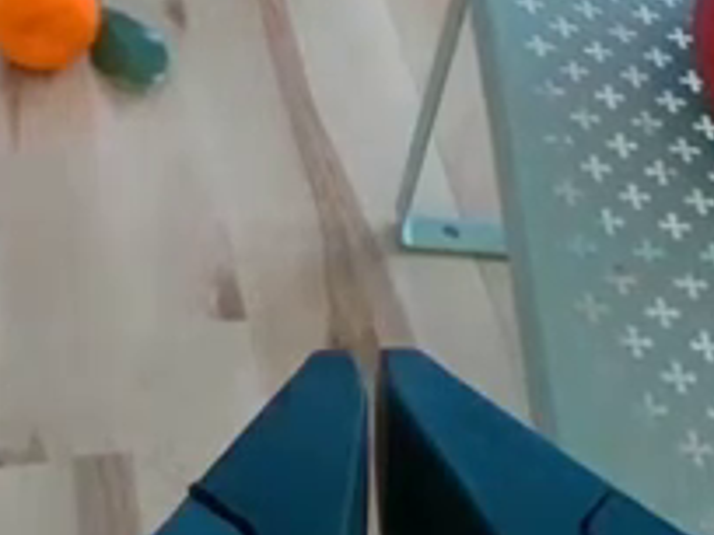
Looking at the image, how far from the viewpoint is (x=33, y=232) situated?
394 millimetres

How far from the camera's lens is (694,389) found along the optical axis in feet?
0.78

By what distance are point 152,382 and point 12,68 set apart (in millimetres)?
151

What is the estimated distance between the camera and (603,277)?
0.824 ft

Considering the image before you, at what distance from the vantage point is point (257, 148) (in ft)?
1.42

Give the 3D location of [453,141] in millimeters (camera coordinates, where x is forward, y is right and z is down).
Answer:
(452, 37, -50)

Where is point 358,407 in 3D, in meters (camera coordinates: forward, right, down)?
(0.092, 0.000, 0.011)

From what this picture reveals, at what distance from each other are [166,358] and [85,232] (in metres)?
0.06

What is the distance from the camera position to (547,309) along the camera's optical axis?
9.59 inches

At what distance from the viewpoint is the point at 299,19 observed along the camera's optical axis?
0.48 metres

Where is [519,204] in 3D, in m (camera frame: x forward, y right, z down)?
(0.262, 0.036, -0.015)

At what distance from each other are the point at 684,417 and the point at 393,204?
0.21m

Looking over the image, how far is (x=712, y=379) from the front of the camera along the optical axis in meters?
0.24

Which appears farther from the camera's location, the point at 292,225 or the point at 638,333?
the point at 292,225

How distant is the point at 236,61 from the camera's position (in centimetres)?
45.8

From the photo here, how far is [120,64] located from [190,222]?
0.256ft

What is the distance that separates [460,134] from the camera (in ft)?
1.49

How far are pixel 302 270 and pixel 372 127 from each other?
7.7 cm

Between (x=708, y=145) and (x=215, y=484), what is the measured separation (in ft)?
0.75
